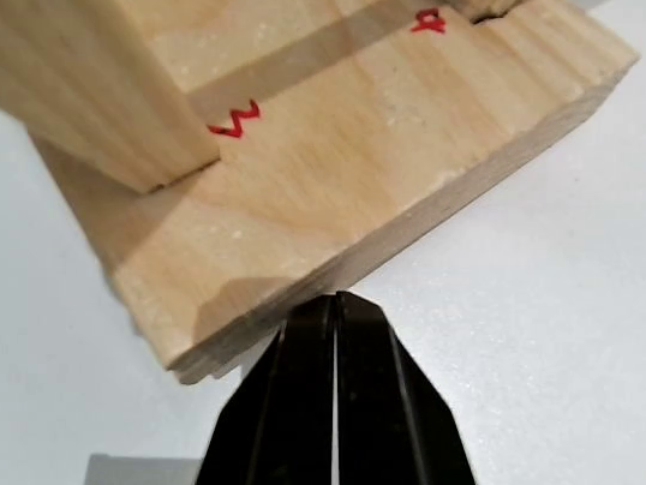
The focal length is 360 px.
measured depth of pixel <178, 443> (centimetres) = 9.7
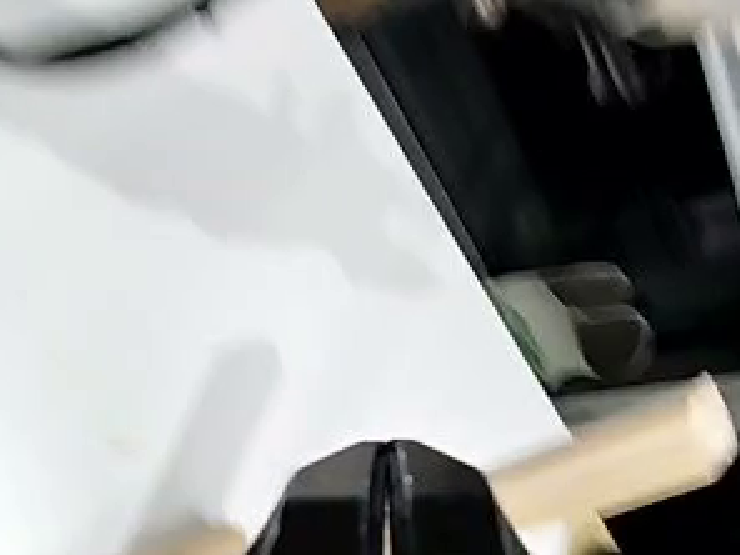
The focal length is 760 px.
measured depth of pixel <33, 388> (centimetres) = 29.4
